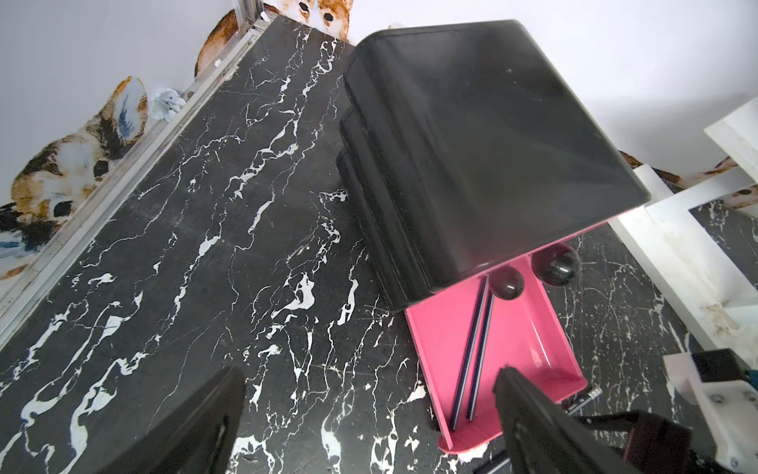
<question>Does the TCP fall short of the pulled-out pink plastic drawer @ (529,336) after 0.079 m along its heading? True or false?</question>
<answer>true</answer>
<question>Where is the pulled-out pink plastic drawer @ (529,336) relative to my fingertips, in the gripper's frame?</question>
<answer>right: 0.192 m; down: 0.163 m; forward: 0.171 m</answer>
